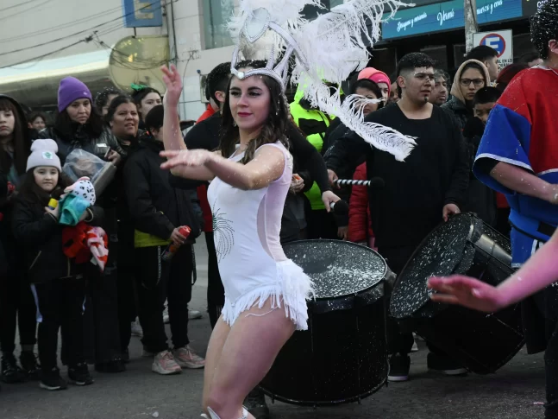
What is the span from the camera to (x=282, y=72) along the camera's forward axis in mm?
4106

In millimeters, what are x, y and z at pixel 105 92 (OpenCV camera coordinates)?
(-1609, -1080, 8242)

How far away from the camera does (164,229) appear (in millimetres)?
6336

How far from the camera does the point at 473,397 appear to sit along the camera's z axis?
5334mm

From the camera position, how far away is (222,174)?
3259 mm

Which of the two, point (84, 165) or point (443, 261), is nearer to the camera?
point (443, 261)

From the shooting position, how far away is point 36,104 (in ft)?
105

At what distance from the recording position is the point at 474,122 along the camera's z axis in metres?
6.77

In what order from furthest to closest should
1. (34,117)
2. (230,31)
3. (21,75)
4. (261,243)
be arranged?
1. (21,75)
2. (34,117)
3. (230,31)
4. (261,243)

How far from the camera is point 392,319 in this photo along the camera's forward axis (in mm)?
5570

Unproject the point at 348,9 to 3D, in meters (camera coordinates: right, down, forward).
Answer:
(0.37, -1.06, 4.72)

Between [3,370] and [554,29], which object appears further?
[3,370]

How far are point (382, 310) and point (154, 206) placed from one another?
2.28m

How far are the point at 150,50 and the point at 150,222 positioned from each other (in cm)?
2335

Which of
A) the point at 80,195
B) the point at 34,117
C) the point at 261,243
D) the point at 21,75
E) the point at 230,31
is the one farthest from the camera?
the point at 21,75

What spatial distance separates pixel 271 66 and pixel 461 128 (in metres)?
3.01

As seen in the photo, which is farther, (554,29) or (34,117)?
(34,117)

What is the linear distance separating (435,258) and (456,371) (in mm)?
969

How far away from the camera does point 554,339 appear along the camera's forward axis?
343 cm

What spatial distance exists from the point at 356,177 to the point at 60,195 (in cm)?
248

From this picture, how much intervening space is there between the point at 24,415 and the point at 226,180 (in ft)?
9.57

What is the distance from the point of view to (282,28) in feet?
13.9

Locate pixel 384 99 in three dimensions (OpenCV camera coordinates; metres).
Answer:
(0.90, -0.94, 7.62)
